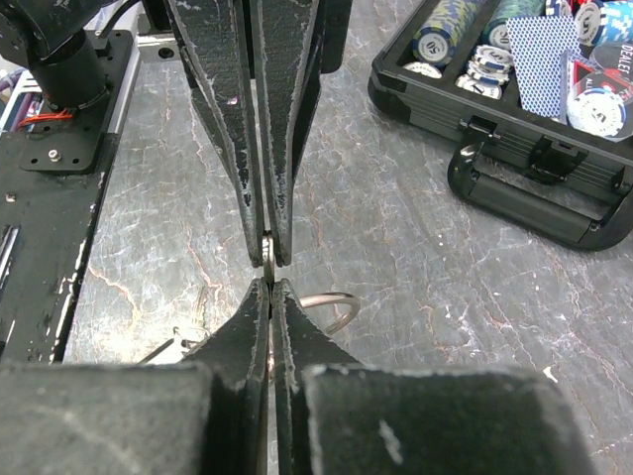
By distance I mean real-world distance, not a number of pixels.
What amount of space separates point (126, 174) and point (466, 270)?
30.6 centimetres

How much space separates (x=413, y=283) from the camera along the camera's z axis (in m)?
0.341

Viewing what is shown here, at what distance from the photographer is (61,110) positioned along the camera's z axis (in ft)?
1.294

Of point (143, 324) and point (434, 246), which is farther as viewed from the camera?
point (434, 246)

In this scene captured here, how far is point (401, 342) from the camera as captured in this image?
31.8 cm

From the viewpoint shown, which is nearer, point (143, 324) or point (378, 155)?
point (143, 324)

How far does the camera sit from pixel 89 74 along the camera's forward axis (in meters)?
0.385

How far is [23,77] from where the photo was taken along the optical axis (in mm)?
435

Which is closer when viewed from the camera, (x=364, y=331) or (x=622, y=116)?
(x=364, y=331)

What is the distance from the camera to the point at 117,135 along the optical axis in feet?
1.316

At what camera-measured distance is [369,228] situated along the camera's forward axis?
1.191 ft

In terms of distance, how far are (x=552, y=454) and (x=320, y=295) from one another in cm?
30.1

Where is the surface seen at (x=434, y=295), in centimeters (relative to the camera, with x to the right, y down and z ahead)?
(8.9, 4.4, 33.7)

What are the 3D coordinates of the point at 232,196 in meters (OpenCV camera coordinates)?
(-0.075, -0.036, 0.373)

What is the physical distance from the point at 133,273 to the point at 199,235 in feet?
0.202

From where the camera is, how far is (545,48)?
0.376 meters

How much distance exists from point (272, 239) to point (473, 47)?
0.347 m

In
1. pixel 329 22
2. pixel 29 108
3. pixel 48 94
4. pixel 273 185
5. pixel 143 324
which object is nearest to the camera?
pixel 273 185

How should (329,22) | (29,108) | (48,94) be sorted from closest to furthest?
(329,22)
(48,94)
(29,108)

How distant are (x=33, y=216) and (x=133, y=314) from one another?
0.448ft

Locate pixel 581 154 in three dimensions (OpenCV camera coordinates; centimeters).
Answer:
(19.7, -6.2, 33.7)

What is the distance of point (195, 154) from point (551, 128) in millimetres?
297

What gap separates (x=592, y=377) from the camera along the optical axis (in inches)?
12.33
